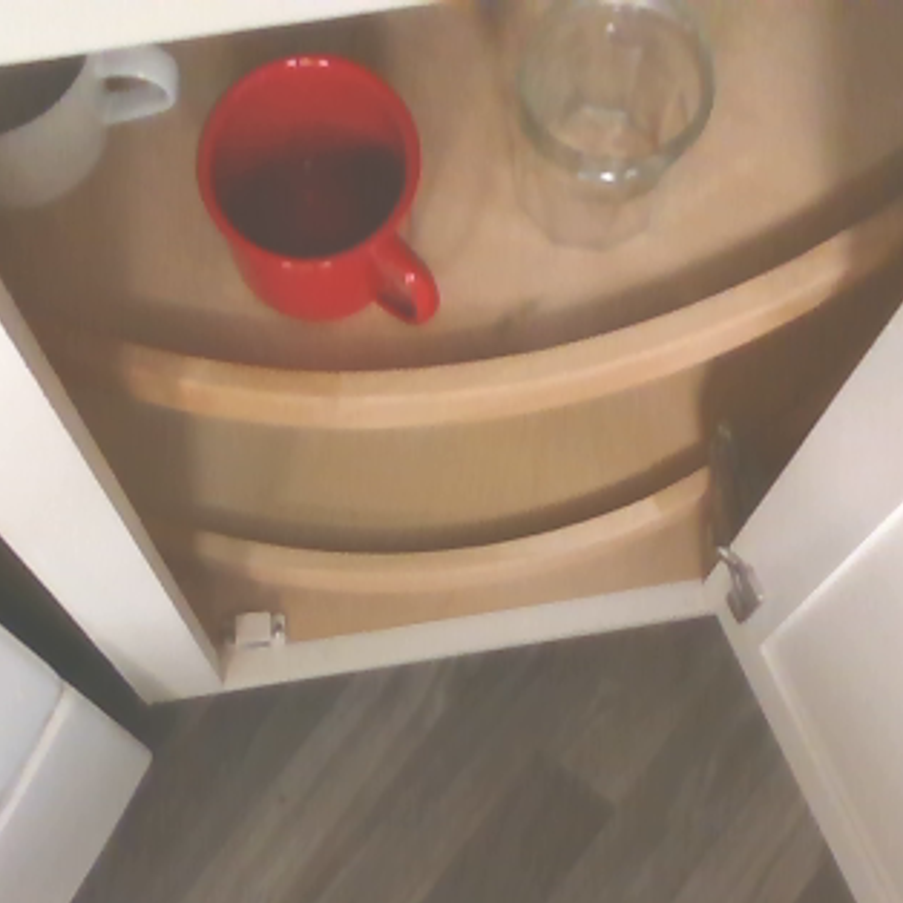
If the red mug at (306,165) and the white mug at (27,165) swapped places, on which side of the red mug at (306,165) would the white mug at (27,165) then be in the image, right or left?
Right.
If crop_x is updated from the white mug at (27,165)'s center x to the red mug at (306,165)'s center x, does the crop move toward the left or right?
Right.
